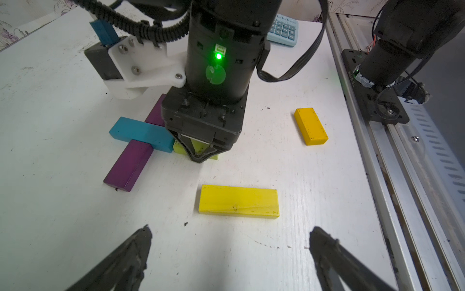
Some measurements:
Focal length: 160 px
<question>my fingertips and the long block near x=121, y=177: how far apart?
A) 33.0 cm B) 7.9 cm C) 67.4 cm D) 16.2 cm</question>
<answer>D) 16.2 cm</answer>
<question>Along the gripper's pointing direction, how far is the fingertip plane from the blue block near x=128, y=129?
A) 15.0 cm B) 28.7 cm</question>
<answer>A) 15.0 cm</answer>
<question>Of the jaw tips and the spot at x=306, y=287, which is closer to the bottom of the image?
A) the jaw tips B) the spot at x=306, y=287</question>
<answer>B) the spot at x=306, y=287</answer>
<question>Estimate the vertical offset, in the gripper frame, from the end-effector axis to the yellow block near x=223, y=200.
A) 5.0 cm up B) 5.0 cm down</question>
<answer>B) 5.0 cm down</answer>
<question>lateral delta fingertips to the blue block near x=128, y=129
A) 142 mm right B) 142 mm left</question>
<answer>B) 142 mm left</answer>
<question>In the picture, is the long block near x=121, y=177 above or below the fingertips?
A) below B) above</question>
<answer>B) above</answer>
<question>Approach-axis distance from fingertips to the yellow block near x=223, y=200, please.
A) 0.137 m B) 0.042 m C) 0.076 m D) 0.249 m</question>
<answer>C) 0.076 m</answer>
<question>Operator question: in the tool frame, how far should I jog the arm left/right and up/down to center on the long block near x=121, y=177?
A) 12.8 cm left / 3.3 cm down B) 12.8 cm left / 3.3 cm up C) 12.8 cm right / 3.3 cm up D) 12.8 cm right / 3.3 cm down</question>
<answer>A) 12.8 cm left / 3.3 cm down</answer>
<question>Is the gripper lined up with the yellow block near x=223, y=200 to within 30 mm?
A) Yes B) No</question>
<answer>B) No</answer>
